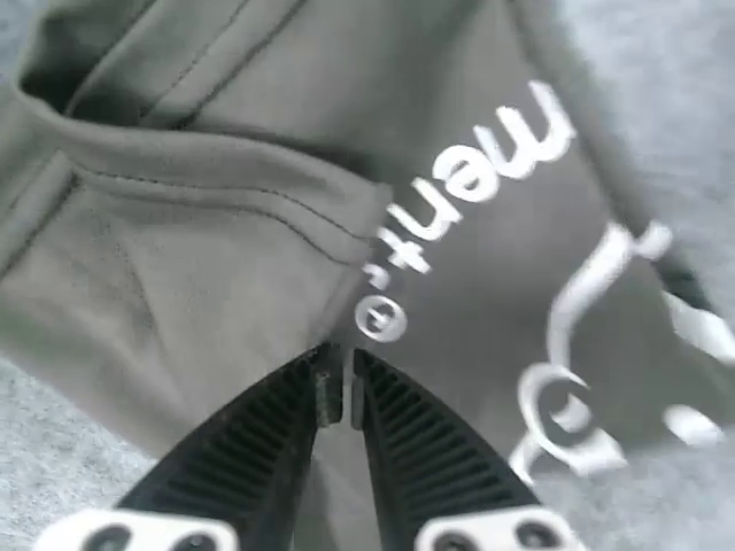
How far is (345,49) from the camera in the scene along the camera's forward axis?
0.125 m

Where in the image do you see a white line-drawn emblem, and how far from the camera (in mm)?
(574,414), 162 mm

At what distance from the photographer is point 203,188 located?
0.133m

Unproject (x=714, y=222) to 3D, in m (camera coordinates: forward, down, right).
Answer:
(0.142, -0.015, 0.092)

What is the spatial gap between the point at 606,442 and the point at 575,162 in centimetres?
9.1

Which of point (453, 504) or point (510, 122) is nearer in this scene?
point (453, 504)

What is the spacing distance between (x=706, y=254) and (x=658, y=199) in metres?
0.023

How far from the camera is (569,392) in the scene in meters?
0.156

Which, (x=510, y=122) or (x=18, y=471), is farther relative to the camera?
(x=18, y=471)

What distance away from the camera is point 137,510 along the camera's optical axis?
0.076m

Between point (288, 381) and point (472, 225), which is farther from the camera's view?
point (472, 225)

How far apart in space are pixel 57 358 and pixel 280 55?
0.359 feet

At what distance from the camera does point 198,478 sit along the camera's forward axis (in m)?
0.085

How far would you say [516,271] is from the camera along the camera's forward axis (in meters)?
0.142

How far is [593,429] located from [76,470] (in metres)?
0.178

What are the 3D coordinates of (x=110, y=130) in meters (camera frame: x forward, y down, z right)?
(0.118, -0.033, -0.061)

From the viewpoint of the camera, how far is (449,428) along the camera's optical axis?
0.330ft

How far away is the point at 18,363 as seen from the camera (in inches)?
6.22
